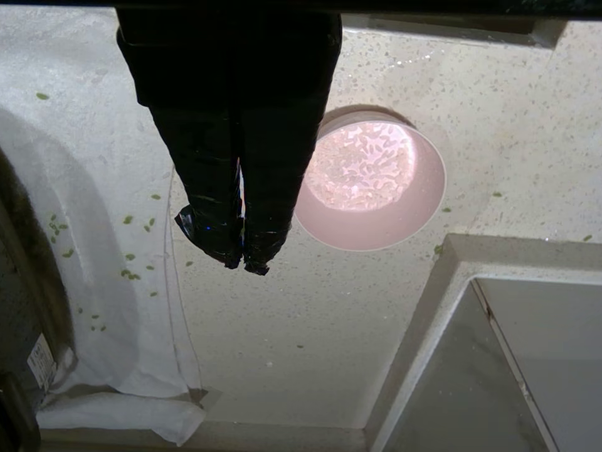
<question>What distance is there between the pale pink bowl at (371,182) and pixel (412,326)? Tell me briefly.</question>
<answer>Looks like 208 millimeters.</answer>
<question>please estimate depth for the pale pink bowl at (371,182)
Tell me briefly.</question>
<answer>Depth: 362 millimeters.</answer>
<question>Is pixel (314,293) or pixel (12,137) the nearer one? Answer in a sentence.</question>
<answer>Pretty sure it's pixel (12,137).</answer>
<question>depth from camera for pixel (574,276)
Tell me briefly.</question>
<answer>389 millimeters from the camera.</answer>
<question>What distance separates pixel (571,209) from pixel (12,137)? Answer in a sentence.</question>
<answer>My estimate is 497 millimeters.</answer>
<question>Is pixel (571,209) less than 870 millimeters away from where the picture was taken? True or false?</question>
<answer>true</answer>
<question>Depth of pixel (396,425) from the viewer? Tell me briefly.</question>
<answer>Approximately 567 millimeters.</answer>
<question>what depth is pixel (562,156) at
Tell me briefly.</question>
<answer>355 millimeters or so.</answer>
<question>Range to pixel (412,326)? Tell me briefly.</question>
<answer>About 484 millimeters.</answer>
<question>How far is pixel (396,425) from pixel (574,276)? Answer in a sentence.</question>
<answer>That's roughly 313 millimeters.</answer>
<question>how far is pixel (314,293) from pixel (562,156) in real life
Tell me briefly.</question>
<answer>Just about 268 millimeters.</answer>
